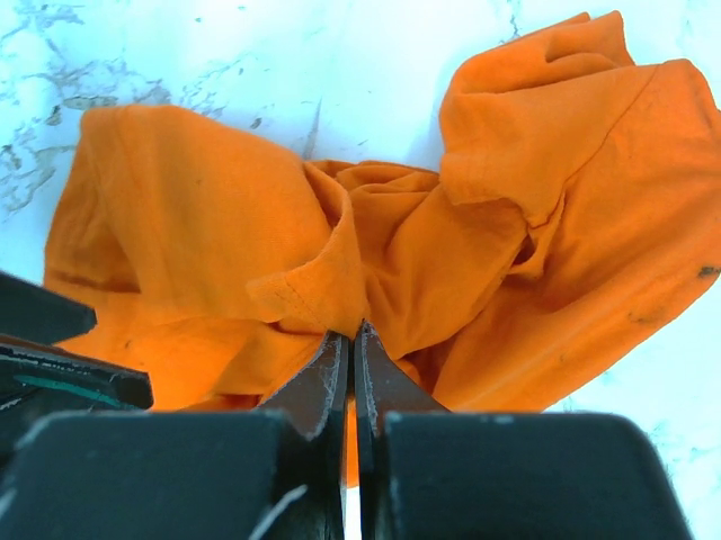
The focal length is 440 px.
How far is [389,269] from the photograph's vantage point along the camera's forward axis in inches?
7.37

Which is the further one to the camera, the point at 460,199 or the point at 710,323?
the point at 710,323

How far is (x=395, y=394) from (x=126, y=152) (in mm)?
185

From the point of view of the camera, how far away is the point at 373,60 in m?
0.23

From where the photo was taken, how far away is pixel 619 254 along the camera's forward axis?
0.20 m

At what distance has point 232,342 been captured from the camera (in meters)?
0.24

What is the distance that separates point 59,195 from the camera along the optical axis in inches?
9.15

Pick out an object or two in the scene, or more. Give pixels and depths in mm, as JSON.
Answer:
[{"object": "cloth", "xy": [202, 213], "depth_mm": 185}]

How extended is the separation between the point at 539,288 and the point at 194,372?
18.5cm

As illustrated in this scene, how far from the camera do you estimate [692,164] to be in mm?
203

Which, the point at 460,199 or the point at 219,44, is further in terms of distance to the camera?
the point at 219,44

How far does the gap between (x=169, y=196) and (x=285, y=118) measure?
76mm

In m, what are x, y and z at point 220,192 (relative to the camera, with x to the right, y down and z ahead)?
(-0.056, -0.032, 0.178)

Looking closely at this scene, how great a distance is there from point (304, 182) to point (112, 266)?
0.423 feet

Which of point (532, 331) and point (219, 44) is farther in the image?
point (219, 44)

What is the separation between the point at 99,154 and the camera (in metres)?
0.21

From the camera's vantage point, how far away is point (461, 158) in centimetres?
18.2

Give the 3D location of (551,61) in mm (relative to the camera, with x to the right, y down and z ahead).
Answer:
(95, -103, 214)
